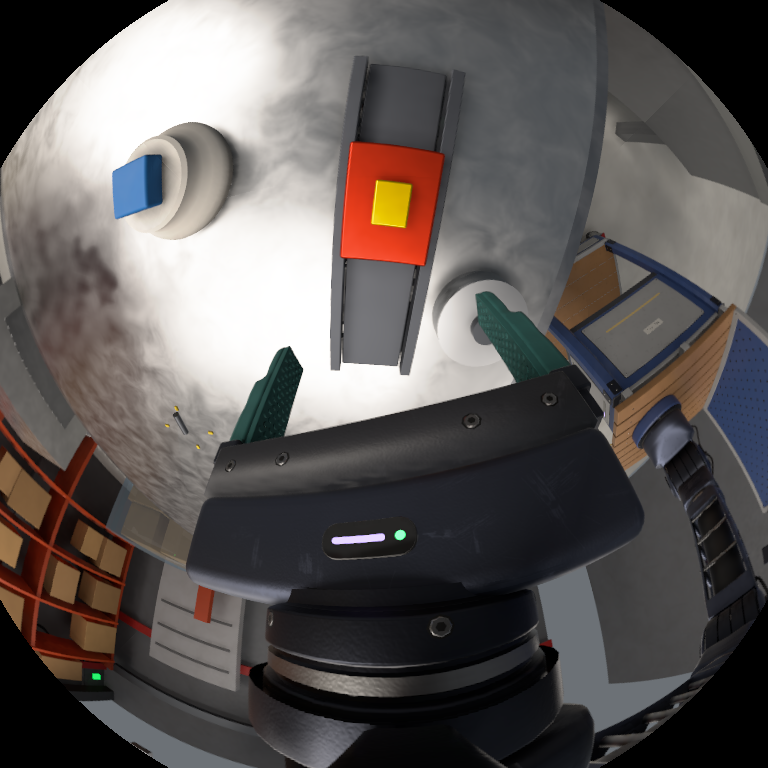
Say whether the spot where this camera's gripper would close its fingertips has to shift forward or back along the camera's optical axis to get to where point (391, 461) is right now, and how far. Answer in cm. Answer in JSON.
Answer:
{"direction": "back", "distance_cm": 9.2}

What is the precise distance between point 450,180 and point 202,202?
24.1 cm

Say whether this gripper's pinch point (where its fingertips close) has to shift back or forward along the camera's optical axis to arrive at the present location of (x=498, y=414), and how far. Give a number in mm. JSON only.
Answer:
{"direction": "back", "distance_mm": 92}

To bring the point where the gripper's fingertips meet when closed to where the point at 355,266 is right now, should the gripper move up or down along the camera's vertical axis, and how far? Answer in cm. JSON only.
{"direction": "up", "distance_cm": 8.8}

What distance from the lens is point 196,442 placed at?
0.449 m

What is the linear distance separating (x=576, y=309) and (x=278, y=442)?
139.0 centimetres

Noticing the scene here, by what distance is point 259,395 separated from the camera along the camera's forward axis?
11.9 cm

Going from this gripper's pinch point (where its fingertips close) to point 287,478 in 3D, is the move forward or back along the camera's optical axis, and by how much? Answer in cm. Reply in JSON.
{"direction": "back", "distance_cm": 8.8}

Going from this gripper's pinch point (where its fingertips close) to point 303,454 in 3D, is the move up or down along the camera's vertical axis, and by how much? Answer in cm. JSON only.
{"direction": "down", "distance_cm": 4.8}

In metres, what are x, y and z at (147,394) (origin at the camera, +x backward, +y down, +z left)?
(-0.360, 0.020, 0.446)

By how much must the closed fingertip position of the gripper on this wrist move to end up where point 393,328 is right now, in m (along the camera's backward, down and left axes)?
(-0.146, -0.033, -0.011)

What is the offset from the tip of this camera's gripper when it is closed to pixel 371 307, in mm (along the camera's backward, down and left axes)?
(-128, -53, 13)

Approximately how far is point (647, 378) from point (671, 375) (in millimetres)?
77

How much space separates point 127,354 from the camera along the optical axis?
0.300 m

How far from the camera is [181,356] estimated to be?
31.5cm

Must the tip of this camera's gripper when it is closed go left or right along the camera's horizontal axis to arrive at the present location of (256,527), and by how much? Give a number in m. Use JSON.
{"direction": "left", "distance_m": 0.030}

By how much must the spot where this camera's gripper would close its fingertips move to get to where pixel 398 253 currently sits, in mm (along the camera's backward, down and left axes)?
(-68, -87, -13)

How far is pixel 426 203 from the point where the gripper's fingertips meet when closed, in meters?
0.135

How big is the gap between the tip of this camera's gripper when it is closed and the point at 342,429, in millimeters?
91

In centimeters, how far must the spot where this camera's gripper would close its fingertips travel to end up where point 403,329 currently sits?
15.2
